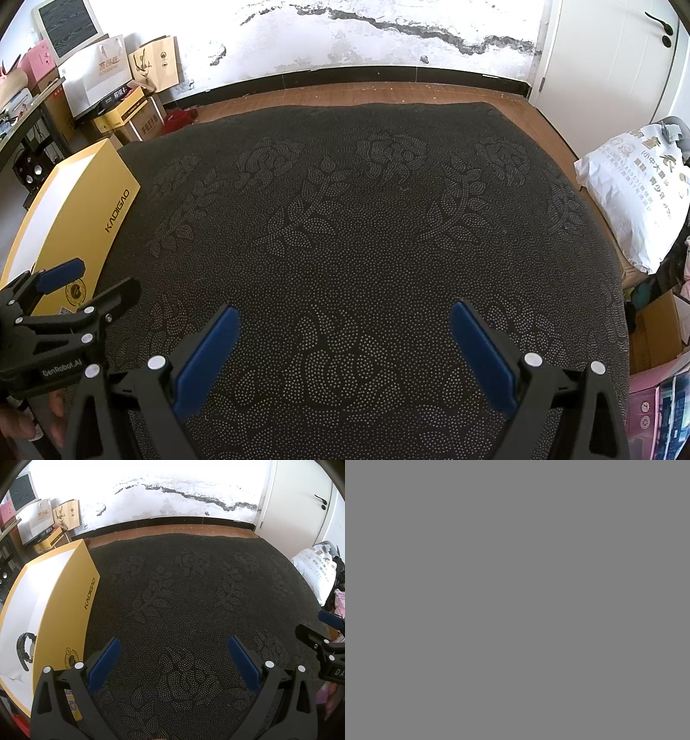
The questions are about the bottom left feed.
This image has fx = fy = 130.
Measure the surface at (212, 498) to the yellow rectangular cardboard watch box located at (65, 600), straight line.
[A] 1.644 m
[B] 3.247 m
[A] 1.644 m
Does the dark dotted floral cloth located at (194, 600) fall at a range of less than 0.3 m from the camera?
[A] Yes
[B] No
[A] Yes
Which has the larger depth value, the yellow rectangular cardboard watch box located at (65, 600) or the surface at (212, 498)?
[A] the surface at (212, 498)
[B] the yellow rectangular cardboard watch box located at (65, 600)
[A] the surface at (212, 498)
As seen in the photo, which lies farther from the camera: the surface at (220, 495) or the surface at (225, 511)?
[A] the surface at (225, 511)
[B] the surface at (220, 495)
[A] the surface at (225, 511)
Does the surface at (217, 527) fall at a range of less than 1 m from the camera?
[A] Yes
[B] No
[B] No
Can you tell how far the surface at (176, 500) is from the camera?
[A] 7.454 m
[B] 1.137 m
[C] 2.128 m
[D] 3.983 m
[B] 1.137 m
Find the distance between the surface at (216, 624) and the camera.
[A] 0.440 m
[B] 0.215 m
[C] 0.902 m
[B] 0.215 m
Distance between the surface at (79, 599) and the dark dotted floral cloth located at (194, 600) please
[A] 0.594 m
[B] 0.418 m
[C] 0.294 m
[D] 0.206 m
[D] 0.206 m
